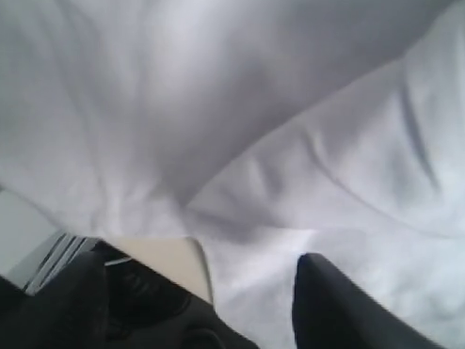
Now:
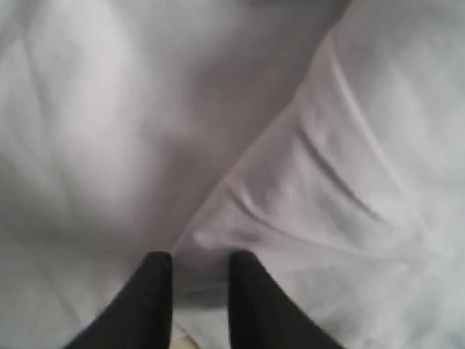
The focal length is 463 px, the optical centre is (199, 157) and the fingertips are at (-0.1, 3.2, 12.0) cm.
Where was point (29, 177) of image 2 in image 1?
[111, 51]
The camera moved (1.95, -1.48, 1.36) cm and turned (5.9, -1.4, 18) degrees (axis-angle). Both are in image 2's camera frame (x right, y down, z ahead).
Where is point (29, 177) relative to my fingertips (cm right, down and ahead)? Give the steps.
Match in image 1: (111, 51)
Lens distortion: small
Corrected for the turn = (111, 51) rotated by (-5.9, 1.4, -18) degrees = (103, 130)
Disparity in x = 103 - 29 = 74 px
Pixels from centre = 103 - 199 = -96 px
Depth = (focal length × move right - pixels from centre × move ahead) / disparity = (463 × 1.95 - (-96) × 1.36) / 74 = (902.85 - (-130.56)) / 74 = 1033.41 / 74 = 14.0 cm
Right of the camera = (x - centre x) × depth / focal length = (29 - 199) × 14.0 / 463 = -5.1 cm
Down from the camera = (y - centre y) × depth / focal length = (177 - 157) × 14.0 / 463 = 0.6 cm
From the fingertips = (right, down, depth) - fingertips = (-5.1, 0.6, 14.0) - (-0.1, 3.2, 12.0) = (-5.0, -2.6, 2.0) cm
If I closed now, would that point be between the fingertips? no
